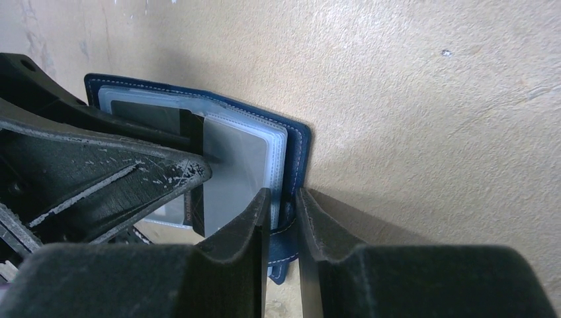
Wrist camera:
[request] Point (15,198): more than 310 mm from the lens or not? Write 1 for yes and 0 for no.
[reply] 0
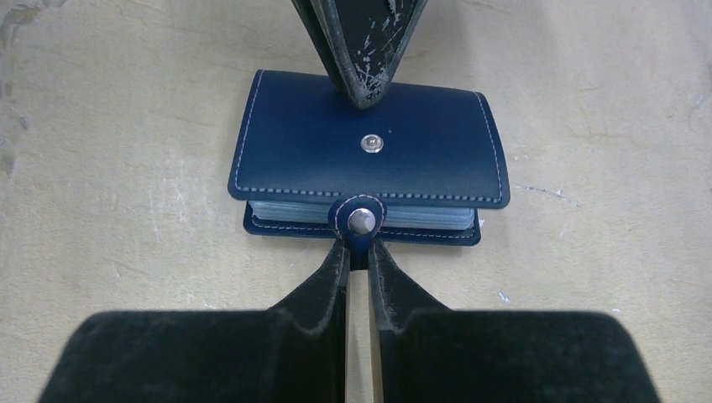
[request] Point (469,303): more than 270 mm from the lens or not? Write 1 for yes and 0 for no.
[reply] 0
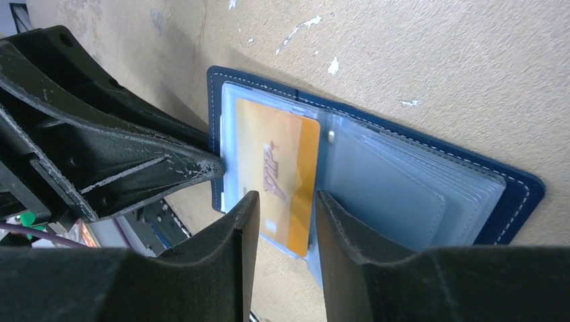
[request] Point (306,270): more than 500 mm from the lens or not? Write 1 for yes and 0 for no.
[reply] 0
